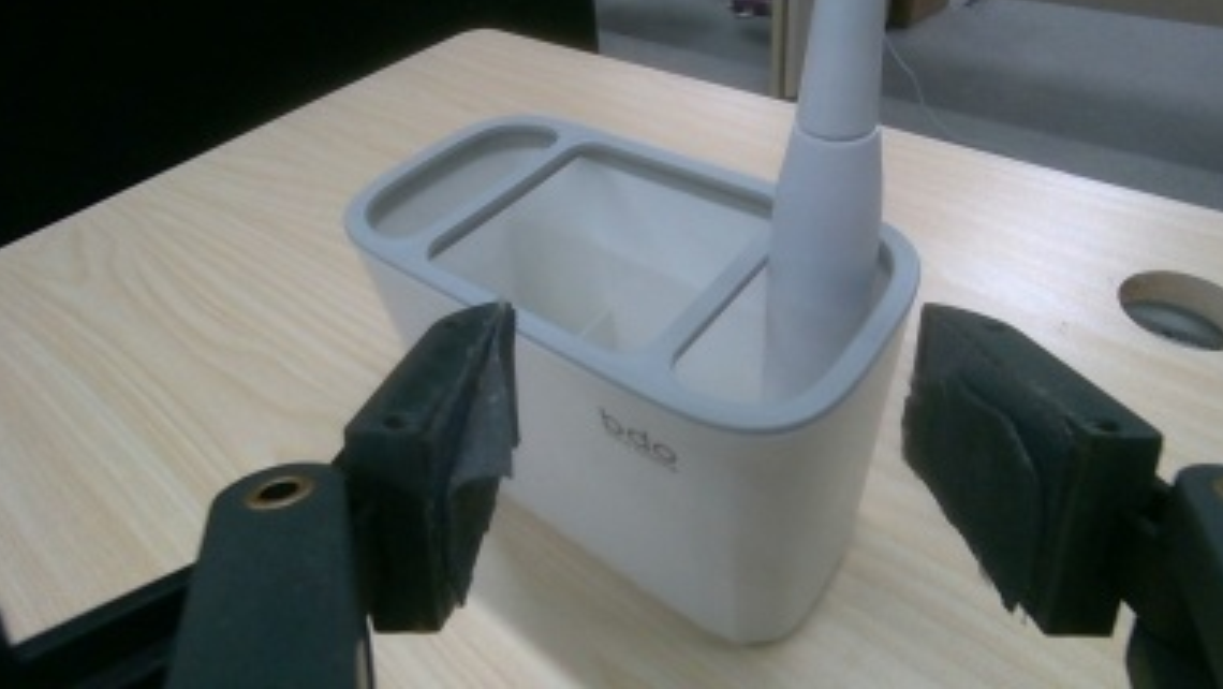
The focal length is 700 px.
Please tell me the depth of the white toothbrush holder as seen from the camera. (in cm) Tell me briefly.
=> The depth is 24.0 centimeters.
